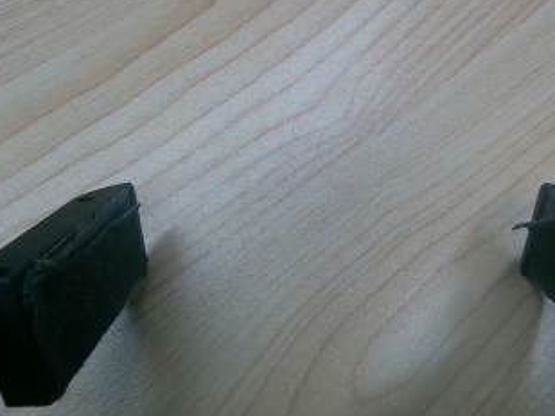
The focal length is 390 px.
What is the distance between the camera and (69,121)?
0.117 metres

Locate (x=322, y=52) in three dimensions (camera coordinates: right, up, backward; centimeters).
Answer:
(1.4, 4.9, -12.3)

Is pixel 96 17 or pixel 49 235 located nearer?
pixel 49 235

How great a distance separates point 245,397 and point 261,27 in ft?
0.358

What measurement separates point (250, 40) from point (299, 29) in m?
0.016

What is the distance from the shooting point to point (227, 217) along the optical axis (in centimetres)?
10.3

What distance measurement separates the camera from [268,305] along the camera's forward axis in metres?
0.093

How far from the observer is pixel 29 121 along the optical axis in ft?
0.386

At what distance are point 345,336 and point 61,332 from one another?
0.057m

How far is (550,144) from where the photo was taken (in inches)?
4.14

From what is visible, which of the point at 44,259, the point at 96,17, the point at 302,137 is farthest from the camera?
the point at 96,17

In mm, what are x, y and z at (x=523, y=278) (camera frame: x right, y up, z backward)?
(60, -17, -91)

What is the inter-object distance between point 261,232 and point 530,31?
0.111 meters

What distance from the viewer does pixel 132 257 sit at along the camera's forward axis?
0.271 feet

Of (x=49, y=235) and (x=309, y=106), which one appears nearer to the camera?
(x=49, y=235)

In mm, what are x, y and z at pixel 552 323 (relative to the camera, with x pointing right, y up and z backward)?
(64, -27, -87)

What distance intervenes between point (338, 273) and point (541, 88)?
0.086 m

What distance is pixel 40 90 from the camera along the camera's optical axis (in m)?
0.122

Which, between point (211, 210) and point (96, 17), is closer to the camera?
point (211, 210)

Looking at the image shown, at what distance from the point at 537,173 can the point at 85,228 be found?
11.0 centimetres

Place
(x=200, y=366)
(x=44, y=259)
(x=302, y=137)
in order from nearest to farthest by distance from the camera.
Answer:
(x=44, y=259) < (x=200, y=366) < (x=302, y=137)

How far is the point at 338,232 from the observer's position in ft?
0.325

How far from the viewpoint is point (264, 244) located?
0.325 ft
